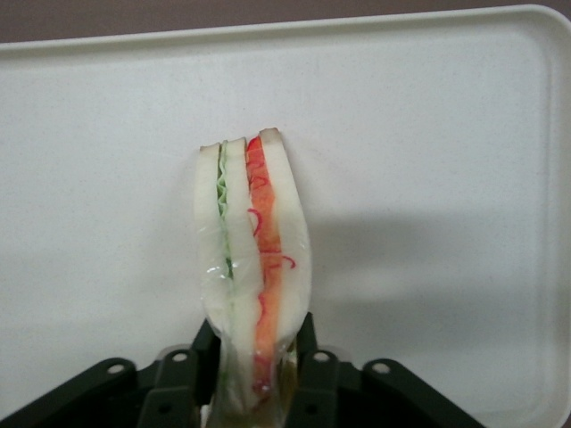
In this picture, how far from the camera is the sandwich at column 253, row 259? (Unit: m) No need to be exact.
Answer: The camera is 0.14 meters from the sandwich at column 253, row 259.
What depth does the camera see the spot at pixel column 327, row 263 at? (Unit: m) No need to be exact.
Answer: 0.21 meters.
How far off is the spot at pixel column 46, row 69 from whoever took this picture? (Unit: m) No need to be exact.
Answer: 0.19 meters, roughly.
Depth estimate for the spot at pixel column 333, row 96, please. (Unit: m) No need to be exact.
Answer: About 0.20 meters.
Checking: how far is the spot at pixel column 24, row 283 from my camera right now? (Unit: m) No need to be exact.
Answer: 0.21 meters, roughly.
Quick check: how far is the spot at pixel column 333, row 96 from the sandwich at column 253, row 259? (Unit: m) No need to be exact.
Answer: Around 0.11 meters, point to point.
